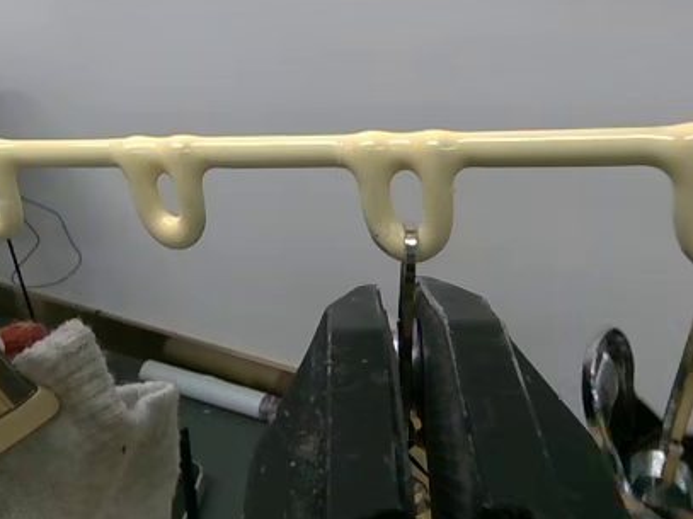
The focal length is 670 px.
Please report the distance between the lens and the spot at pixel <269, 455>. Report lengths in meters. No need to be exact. 0.07m
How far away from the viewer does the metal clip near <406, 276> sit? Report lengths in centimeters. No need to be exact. 10cm
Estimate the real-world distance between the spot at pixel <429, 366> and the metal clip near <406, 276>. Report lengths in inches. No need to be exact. 1in
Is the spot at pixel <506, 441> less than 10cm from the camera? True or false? True
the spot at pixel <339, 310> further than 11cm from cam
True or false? False
